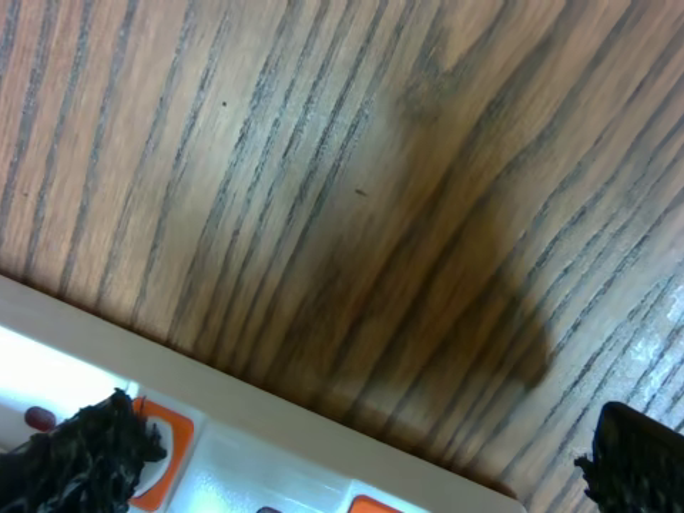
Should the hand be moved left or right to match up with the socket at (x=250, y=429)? left
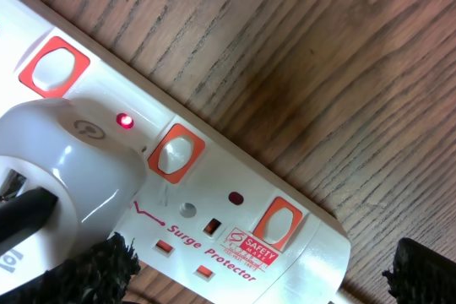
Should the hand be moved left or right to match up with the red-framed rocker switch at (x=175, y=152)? left
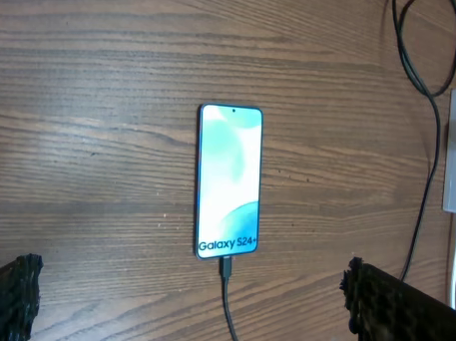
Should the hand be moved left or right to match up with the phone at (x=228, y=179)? right
